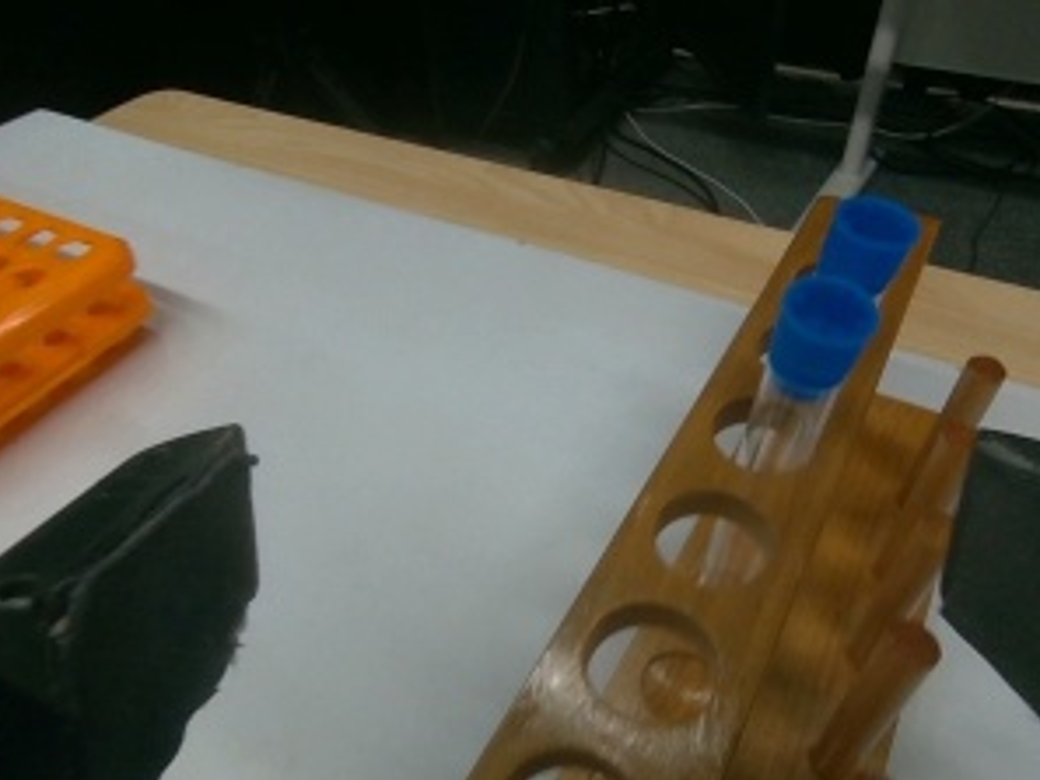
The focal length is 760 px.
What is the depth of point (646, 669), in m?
0.203
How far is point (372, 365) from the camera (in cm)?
31.8
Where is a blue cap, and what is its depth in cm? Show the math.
Location: (828, 309)
Edge pixels: (788, 394), (844, 281)
Span in the image = sqrt((844 - 788)**2 + (394 - 281)**2) = 126 px
Physical span ~ 2.2 cm
Depth = focal length * physical span / span in the image = 760 * 2.2 / 126 = 13.3 cm
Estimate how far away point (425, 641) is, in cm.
22.8
